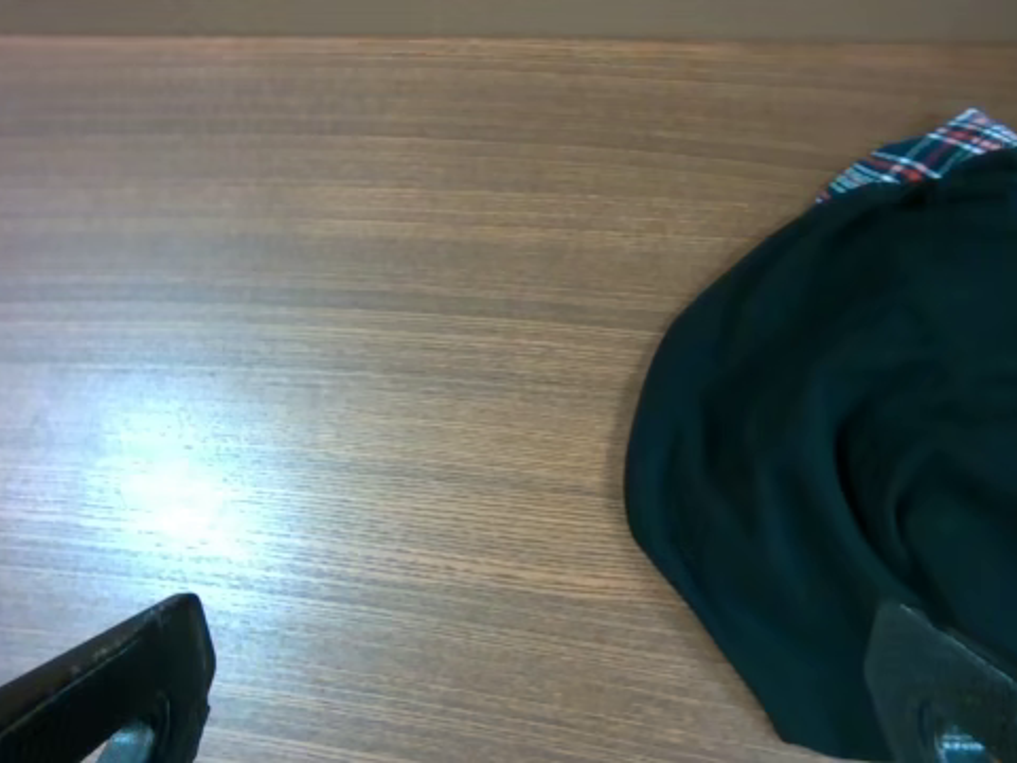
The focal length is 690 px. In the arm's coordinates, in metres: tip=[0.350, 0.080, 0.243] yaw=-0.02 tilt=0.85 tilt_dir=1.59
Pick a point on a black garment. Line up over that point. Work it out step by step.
Black garment: at (926, 437)
Spot straight below the gripper: (580, 672)
Gap right in the image ≈ 0.138 m
Gap up in the image ≈ 0.083 m
Image right, in the arm's axes = (cos(yaw), sin(yaw)) = (cos(-0.02), sin(-0.02)) = (1.000, -0.020)
Image up, in the arm's axes = (-sin(yaw), cos(yaw)) = (0.020, 1.000)
Move = gap right × image right + gap up × image up = 0.138 × (1.000, -0.020) + 0.083 × (0.020, 1.000) = (0.140, 0.080) m
New position = tip + move = (0.350, 0.080) + (0.140, 0.080) = (0.490, 0.160) m
Length of the move = √(0.140² + 0.080²) = 0.161 m
Lined up already (within 0.02 m)? 0.161 ≥ 0.02, so no
